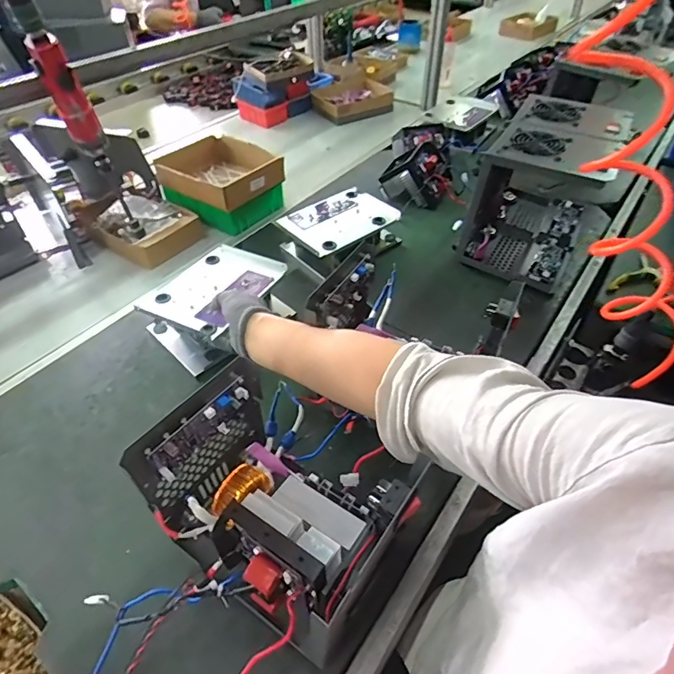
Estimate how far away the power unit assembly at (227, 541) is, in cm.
45.7
